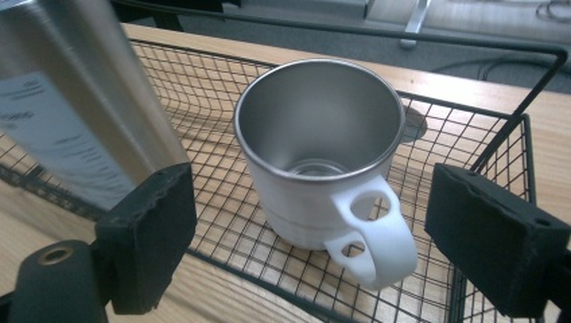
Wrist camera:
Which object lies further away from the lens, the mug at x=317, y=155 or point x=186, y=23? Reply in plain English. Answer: Farther: point x=186, y=23
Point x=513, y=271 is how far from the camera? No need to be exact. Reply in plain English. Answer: Close to 64 millimeters.
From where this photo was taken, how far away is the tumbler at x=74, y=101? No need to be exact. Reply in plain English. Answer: It's roughly 149 millimeters from the lens.
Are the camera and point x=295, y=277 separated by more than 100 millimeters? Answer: yes
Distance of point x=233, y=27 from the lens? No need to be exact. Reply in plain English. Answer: The camera is 1644 millimeters from point x=233, y=27.
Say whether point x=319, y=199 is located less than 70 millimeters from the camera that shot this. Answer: no
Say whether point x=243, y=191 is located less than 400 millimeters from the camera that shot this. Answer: yes
